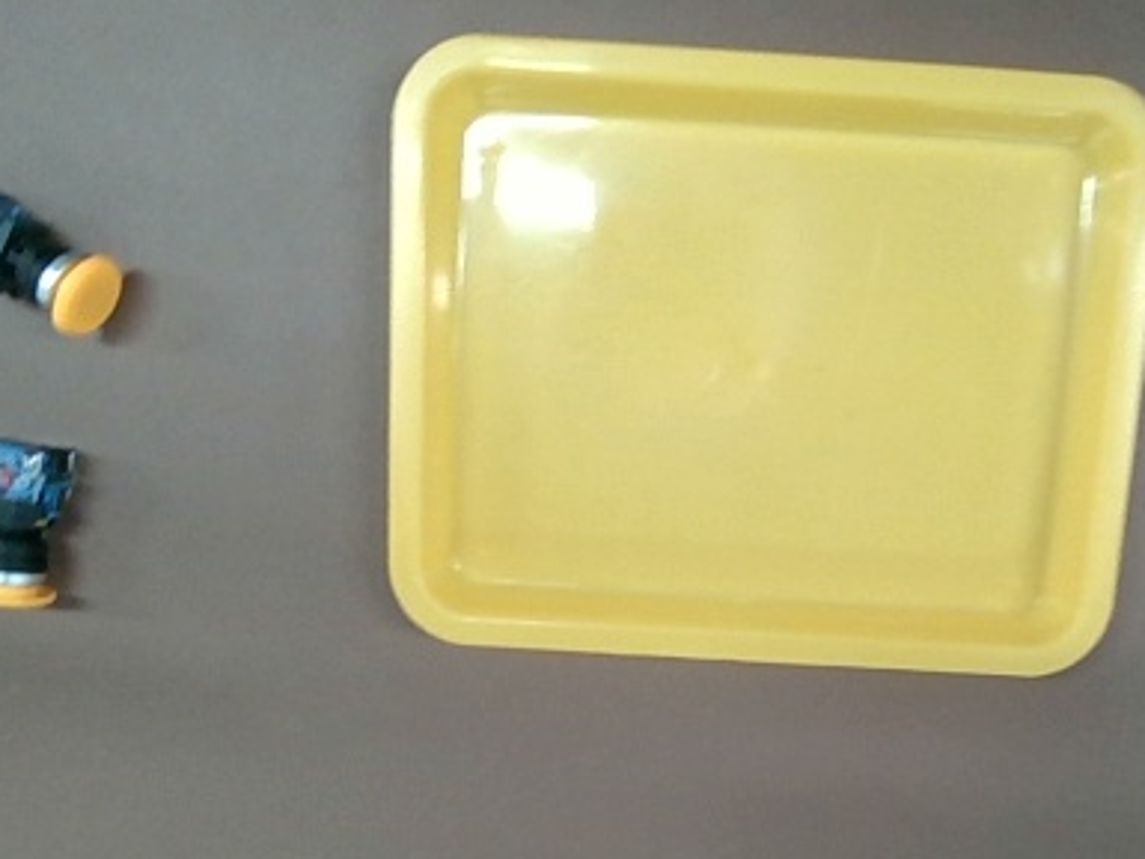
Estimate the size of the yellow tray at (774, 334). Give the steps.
Actual size ≈ 33.4 cm
Edge pixels: (393, 334), (1141, 380)
Apparent size = √((1141 − 393)² + (380 − 334)²) = 749 px
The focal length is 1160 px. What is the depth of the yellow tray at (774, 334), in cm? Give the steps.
Depth = focal length × actual size ÷ apparent size = 1160 × 33.4 ÷ 749 = 51.7 cm
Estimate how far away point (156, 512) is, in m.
0.55
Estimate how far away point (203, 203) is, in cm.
52.3
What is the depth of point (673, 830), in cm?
57.6
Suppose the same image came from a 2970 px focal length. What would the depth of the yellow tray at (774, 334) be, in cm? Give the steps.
Depth = focal length × actual size ÷ apparent size = 2970 × 33.4 ÷ 749 = 132.4 cm
